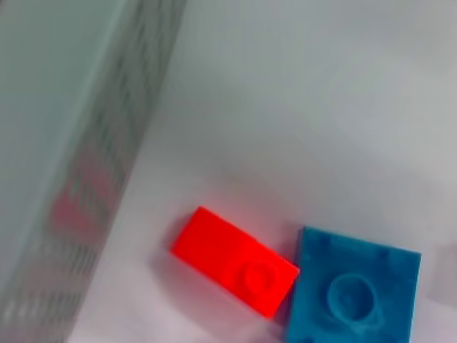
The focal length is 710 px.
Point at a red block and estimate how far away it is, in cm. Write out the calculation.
Location: (259, 277)
Endpoints: (185, 228), (286, 295)
Apparent span = sqrt((286 - 185)**2 + (295 - 228)**2) = 121 px
Real span ~ 3.2 cm
Depth = focal length * real span / apparent span = 710 * 3.2 / 121 = 18.8 cm
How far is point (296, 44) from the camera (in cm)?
22.3
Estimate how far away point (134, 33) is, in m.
0.125
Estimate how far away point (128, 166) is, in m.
0.197
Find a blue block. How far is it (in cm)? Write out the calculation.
Location: (356, 286)
Endpoints: (295, 287), (413, 305)
Apparent span = sqrt((413 - 295)**2 + (305 - 287)**2) = 119 px
Real span ~ 3.1 cm
Depth = focal length * real span / apparent span = 710 * 3.1 / 119 = 18.5 cm
